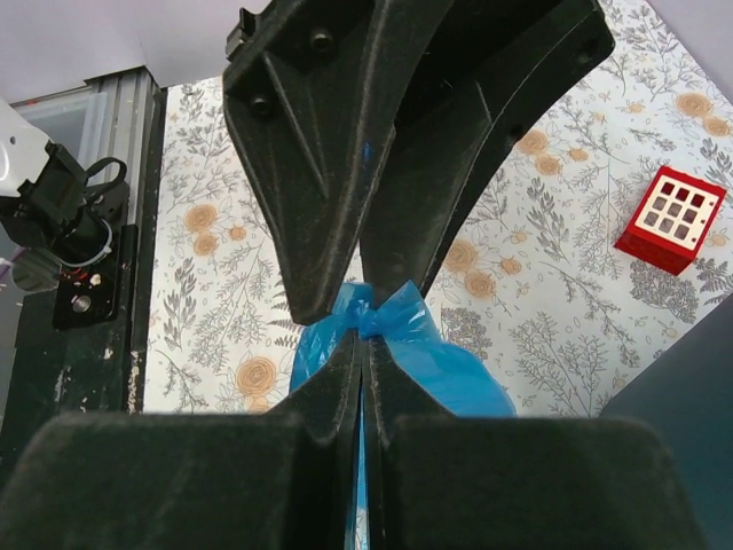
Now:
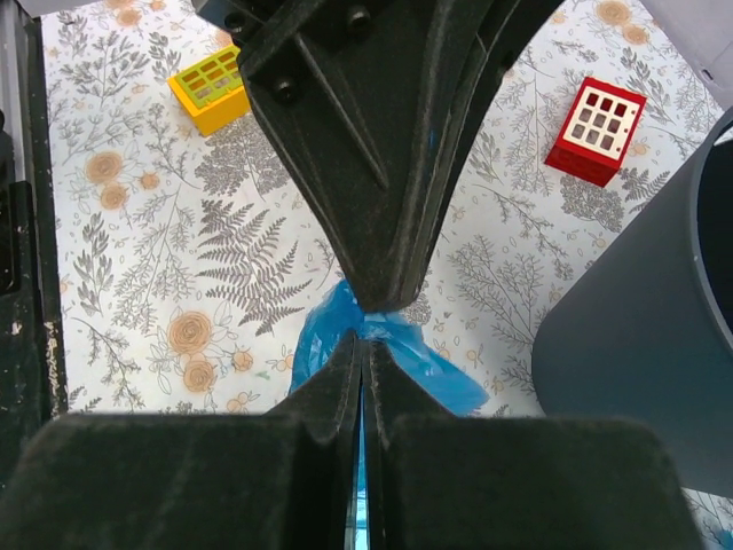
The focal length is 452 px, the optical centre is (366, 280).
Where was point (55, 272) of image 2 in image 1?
[147, 307]
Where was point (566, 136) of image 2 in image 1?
[638, 223]
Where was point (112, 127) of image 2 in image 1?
[212, 183]
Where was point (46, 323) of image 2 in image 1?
[133, 352]
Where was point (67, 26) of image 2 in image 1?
[187, 97]
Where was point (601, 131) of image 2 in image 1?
[676, 220]
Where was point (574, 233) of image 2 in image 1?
[642, 319]
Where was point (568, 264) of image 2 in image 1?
[635, 351]
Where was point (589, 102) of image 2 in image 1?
[664, 191]
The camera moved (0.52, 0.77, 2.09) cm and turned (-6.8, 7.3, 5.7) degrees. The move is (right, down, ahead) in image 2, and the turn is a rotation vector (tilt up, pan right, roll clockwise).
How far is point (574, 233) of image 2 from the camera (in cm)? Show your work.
In image 1: (642, 319)
Lens distortion: small
With the camera's turn undone = (642, 319) rotated by (6.8, -7.3, -5.7) degrees = (568, 241)
Shift in y = 241 - 233 = 8 px, too small to triangulate
Depth by eye ≈ 43.0 cm
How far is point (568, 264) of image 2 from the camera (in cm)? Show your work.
In image 1: (635, 351)
Lens distortion: small
With the camera's turn undone = (635, 351) rotated by (6.8, -7.3, -5.7) degrees = (563, 272)
Shift in y = 272 - 264 = 8 px, too small to triangulate
Depth by eye ≈ 41.9 cm
